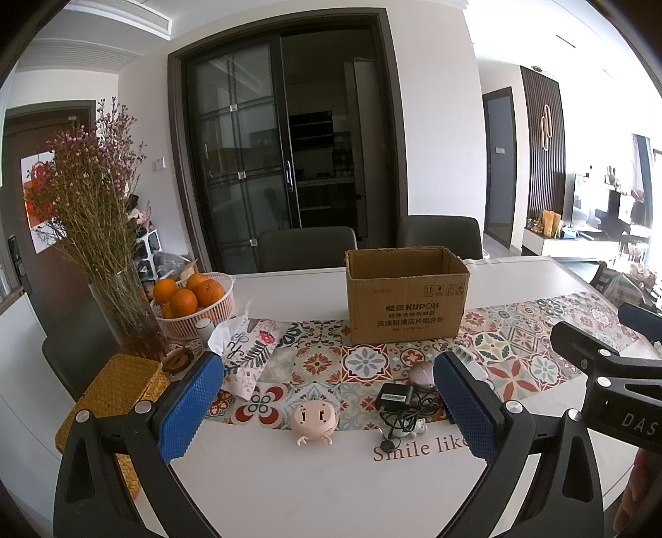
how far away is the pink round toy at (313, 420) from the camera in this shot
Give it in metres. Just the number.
0.323

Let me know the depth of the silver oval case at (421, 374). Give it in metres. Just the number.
0.387

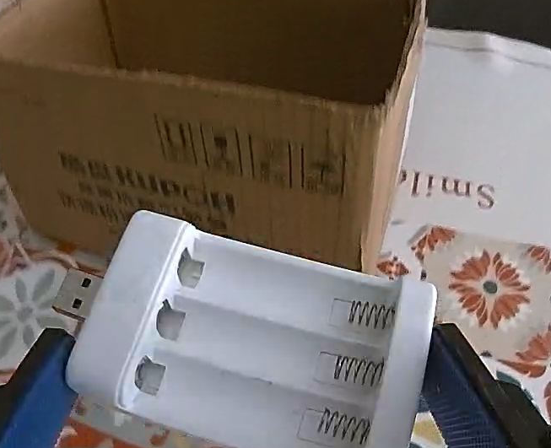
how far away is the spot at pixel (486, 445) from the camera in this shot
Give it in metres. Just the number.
0.080

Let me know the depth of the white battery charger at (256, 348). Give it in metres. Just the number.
0.112

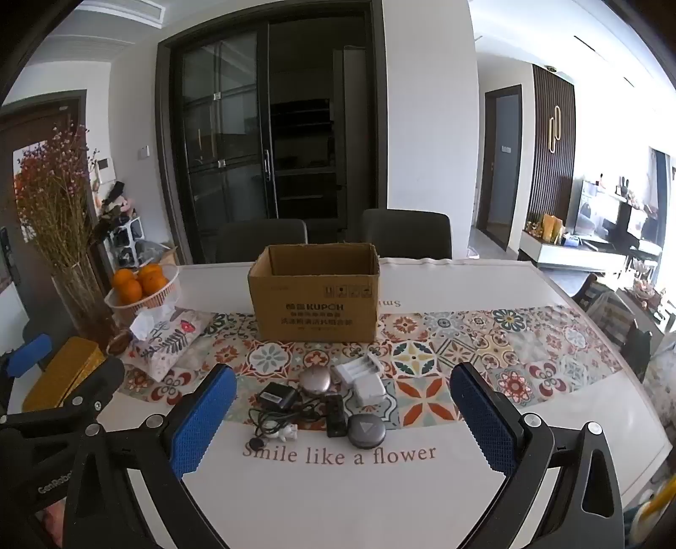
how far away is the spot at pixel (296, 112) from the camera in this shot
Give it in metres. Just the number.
1.558

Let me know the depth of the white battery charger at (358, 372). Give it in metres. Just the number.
0.435

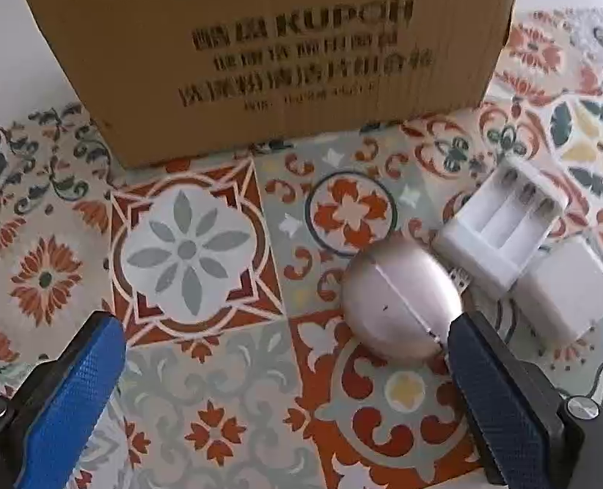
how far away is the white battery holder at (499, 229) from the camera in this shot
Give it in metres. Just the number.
0.226

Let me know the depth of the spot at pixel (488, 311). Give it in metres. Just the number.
0.218

